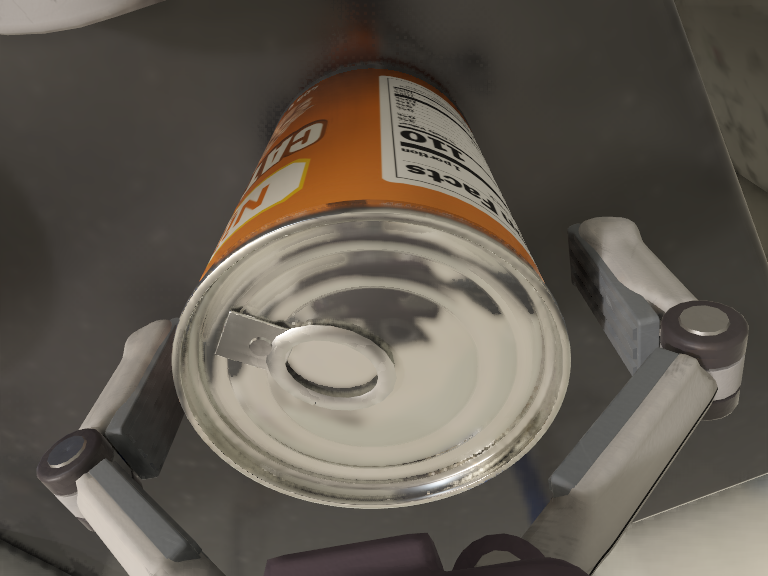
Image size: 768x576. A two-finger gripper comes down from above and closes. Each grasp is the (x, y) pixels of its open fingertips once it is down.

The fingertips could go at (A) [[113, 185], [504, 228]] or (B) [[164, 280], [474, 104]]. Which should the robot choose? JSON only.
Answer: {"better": "B", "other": "finger_hits_object"}

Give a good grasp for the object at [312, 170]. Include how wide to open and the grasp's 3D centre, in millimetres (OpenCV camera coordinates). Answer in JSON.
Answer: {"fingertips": [[185, 295], [562, 294]], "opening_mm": 90, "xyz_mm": [-2, 2, 129]}

